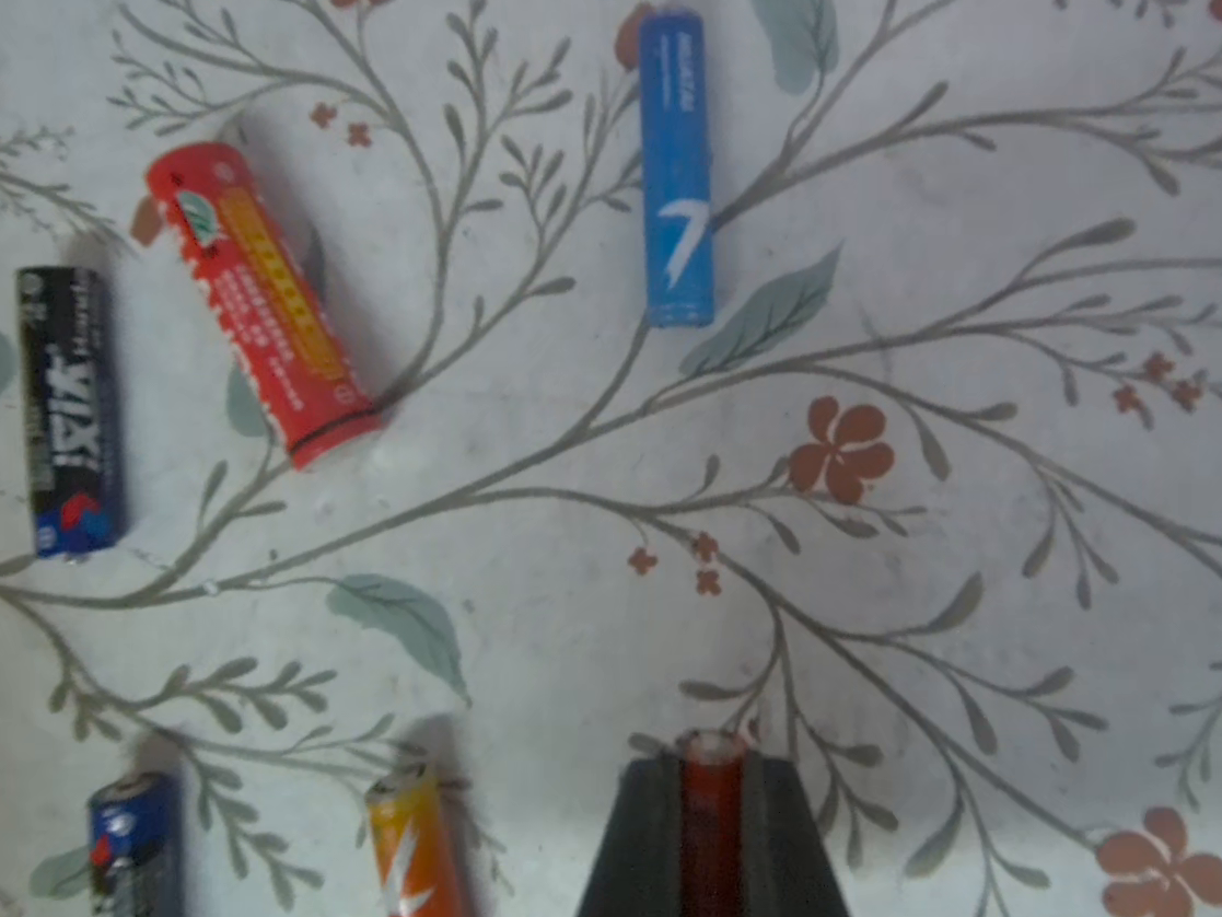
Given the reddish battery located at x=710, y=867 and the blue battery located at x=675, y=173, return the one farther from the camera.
The blue battery

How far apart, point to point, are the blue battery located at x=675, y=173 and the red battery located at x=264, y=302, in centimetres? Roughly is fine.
Approximately 6 cm

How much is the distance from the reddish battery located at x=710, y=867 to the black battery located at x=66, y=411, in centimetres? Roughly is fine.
Approximately 11 cm

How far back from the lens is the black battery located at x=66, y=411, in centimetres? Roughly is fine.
Approximately 11 cm

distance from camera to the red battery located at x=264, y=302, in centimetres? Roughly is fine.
Approximately 11 cm

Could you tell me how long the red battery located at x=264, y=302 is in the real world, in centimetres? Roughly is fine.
Approximately 5 cm

